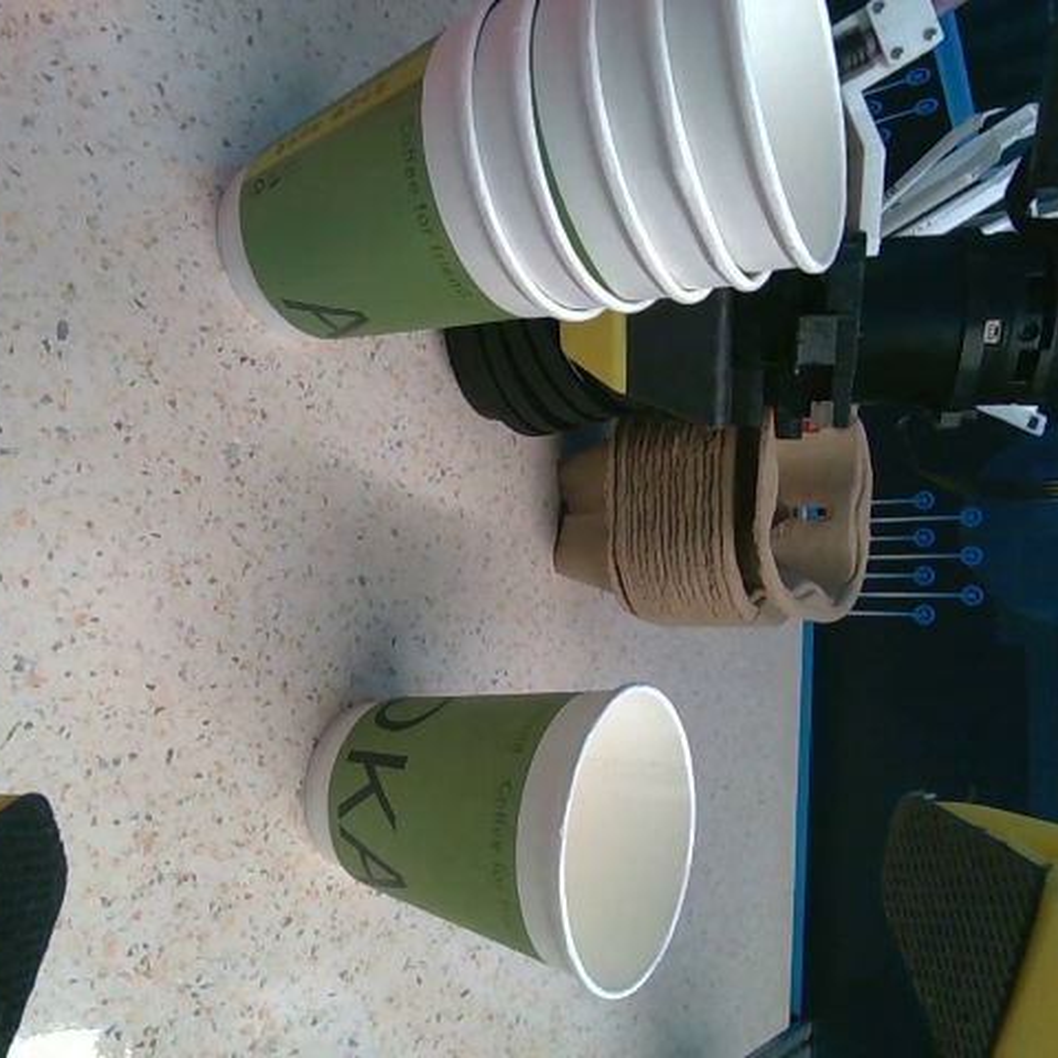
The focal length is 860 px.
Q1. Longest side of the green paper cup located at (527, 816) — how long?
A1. about 0.126 meters

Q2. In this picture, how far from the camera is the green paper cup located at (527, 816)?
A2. about 0.229 meters

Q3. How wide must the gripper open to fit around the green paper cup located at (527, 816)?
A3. about 0.074 meters

